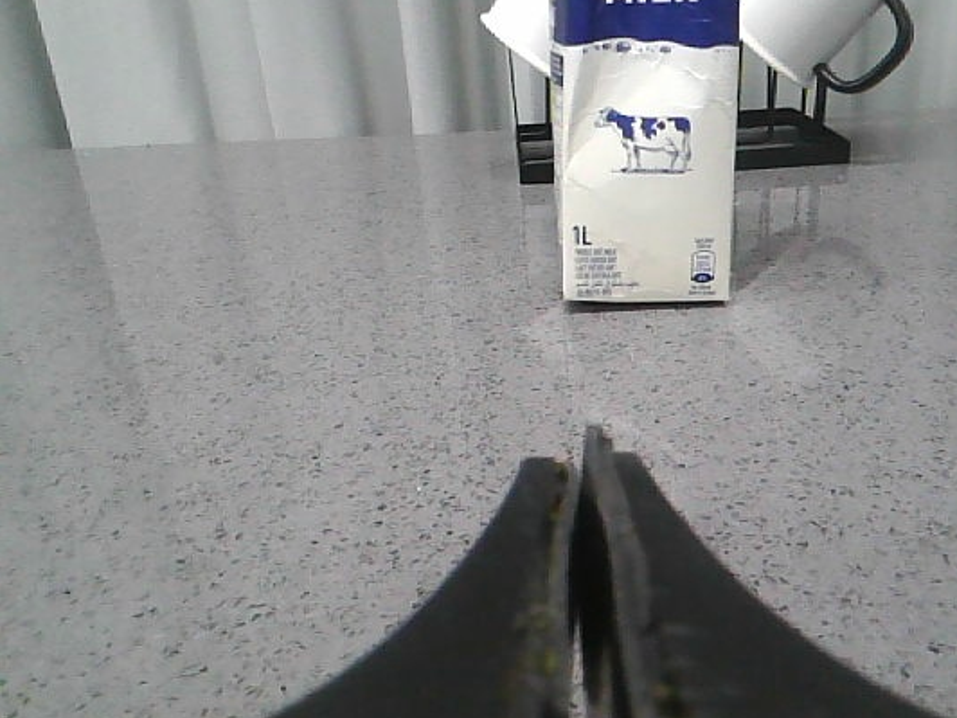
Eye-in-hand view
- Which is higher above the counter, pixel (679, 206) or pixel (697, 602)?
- Pixel (697, 602)
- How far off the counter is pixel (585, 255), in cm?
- 2.8 cm
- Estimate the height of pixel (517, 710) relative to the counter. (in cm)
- 10.6 cm
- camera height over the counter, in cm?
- 15.7 cm
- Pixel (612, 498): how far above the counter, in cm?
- 9.5 cm
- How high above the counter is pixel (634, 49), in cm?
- 11.2 cm
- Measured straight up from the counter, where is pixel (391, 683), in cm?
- 10.6 cm
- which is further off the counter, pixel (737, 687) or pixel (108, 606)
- Pixel (737, 687)
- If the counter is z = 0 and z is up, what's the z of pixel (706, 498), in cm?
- 0.0 cm
